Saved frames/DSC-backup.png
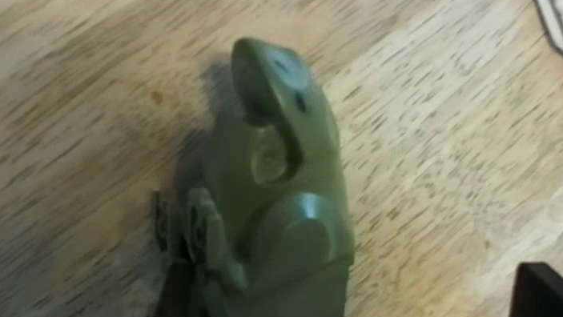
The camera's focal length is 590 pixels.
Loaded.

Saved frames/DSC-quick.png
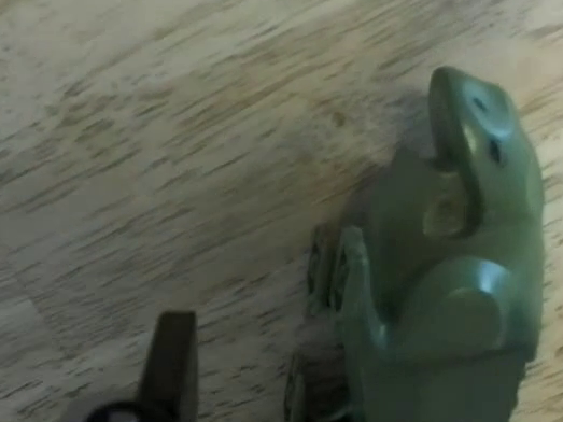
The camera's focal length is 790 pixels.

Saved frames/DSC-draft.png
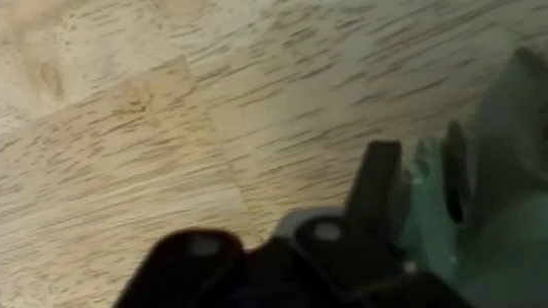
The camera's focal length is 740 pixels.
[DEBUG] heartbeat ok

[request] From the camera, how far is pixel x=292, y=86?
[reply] 209 mm
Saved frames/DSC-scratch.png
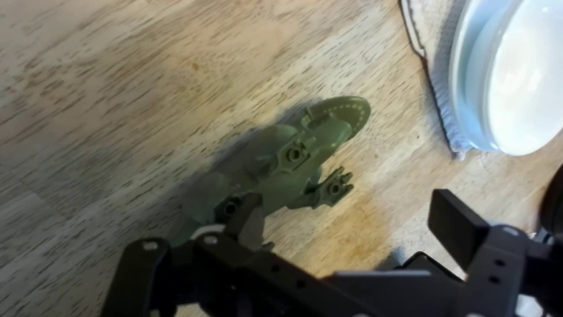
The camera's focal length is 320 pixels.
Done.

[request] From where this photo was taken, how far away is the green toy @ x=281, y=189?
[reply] 172 mm
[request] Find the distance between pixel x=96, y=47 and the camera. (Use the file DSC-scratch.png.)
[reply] 154 mm
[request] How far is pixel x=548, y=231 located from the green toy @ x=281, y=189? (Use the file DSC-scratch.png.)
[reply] 470 mm
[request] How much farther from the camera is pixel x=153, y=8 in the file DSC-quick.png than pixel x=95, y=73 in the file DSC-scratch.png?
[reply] 53 mm
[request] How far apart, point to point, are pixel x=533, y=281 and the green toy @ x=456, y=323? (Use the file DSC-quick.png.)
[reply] 22 mm
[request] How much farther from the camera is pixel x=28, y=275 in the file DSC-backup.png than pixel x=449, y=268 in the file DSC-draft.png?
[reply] 42 mm
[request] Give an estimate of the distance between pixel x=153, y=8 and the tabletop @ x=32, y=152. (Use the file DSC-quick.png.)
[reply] 51 mm
